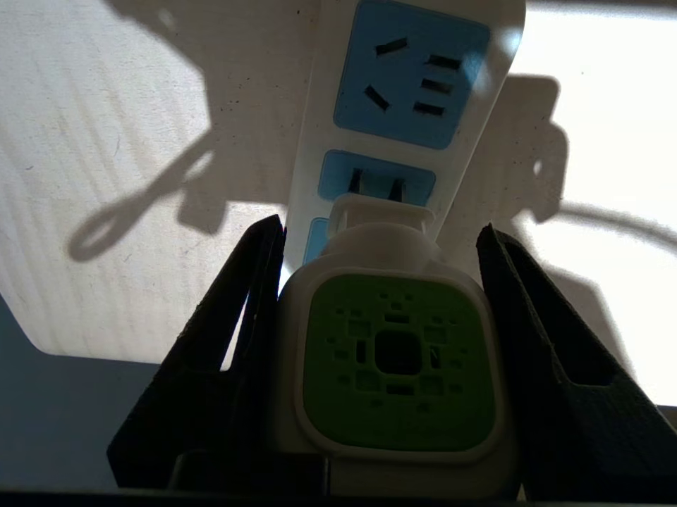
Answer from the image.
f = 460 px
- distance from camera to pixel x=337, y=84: 12.5 cm
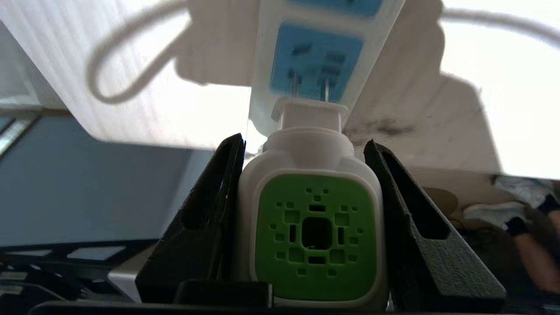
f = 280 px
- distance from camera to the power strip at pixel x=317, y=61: 12.7 cm
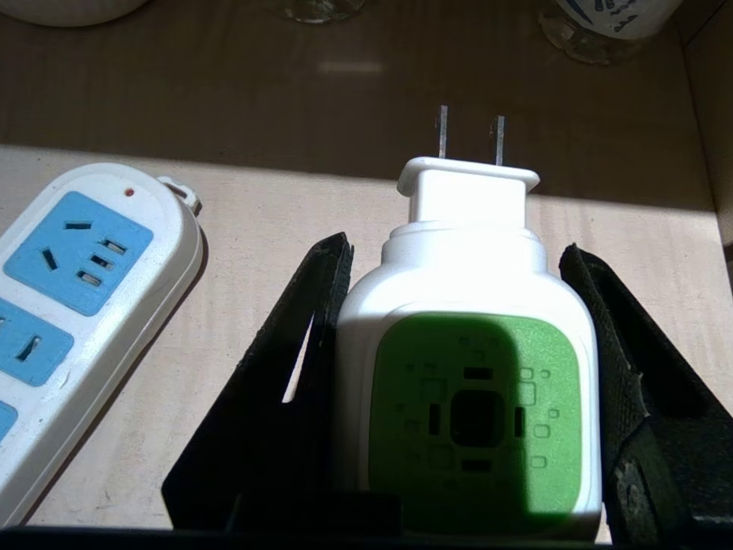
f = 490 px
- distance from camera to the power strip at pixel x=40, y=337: 17.4 cm
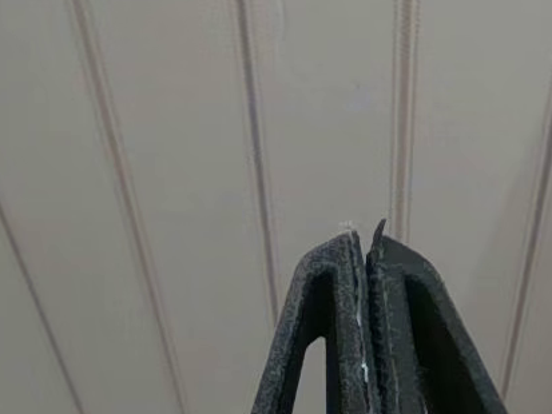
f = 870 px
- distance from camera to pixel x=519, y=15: 65.7 cm
